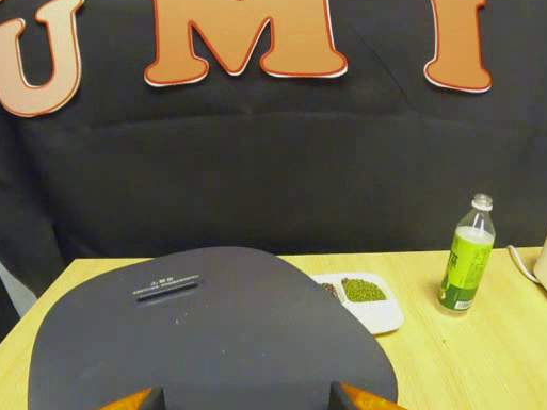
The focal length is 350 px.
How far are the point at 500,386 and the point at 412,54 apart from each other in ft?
1.92

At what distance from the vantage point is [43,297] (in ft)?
1.83

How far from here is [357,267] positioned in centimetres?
62.2

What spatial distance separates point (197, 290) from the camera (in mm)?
239

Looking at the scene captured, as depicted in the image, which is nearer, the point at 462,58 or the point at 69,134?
the point at 462,58

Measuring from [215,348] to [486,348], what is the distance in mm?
424

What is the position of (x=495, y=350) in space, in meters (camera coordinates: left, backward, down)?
(-0.332, -0.377, 0.220)

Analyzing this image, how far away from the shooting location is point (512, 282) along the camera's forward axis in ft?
1.76

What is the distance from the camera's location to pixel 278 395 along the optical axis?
146mm

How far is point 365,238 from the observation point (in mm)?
683

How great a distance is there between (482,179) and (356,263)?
321 mm

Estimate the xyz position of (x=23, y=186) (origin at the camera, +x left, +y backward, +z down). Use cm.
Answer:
(70.0, -78.3, -8.6)

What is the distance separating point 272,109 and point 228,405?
544 millimetres

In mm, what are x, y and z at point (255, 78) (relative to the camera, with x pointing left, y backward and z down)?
(26, -567, -256)

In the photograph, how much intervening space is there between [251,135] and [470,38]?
46.9 cm

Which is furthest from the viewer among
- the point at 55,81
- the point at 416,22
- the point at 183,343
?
the point at 55,81

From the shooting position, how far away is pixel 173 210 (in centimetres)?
70.7

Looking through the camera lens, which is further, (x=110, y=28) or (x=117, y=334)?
(x=110, y=28)

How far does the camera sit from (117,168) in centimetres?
67.5

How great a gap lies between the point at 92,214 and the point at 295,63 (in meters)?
0.59

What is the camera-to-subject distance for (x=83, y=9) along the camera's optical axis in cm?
50.8

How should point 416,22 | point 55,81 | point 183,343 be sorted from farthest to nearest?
1. point 55,81
2. point 416,22
3. point 183,343

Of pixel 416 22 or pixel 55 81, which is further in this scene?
pixel 55 81
